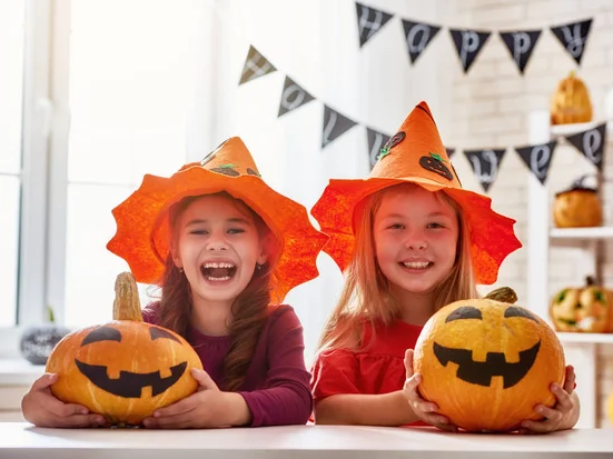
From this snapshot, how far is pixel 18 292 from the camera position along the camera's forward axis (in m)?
3.59

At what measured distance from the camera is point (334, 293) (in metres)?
3.91

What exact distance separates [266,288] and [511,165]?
9.23 feet

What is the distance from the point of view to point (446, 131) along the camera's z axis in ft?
15.0

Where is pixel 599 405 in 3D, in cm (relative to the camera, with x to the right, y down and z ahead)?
(128, 77, 413)

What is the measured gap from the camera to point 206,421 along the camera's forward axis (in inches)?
51.3

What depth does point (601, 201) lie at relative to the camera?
166 inches

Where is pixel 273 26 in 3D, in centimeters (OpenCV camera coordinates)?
(-14, -84, 388)

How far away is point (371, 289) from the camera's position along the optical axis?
2.05 metres

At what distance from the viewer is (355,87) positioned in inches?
163

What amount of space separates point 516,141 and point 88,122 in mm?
1979

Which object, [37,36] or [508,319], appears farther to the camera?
[37,36]

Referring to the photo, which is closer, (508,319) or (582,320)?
(508,319)

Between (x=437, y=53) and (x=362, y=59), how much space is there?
0.48 m

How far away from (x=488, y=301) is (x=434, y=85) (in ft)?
10.6

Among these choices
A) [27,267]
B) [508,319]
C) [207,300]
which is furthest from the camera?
[27,267]

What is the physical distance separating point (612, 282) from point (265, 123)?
1677 millimetres

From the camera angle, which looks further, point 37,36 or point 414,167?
point 37,36

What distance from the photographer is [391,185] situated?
1.94 metres

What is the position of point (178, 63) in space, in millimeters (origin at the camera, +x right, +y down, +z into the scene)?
(-524, -679, 3872)

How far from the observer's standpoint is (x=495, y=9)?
179 inches

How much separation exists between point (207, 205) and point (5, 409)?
6.21ft

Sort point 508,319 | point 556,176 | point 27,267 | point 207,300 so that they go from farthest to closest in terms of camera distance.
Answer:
point 556,176
point 27,267
point 207,300
point 508,319
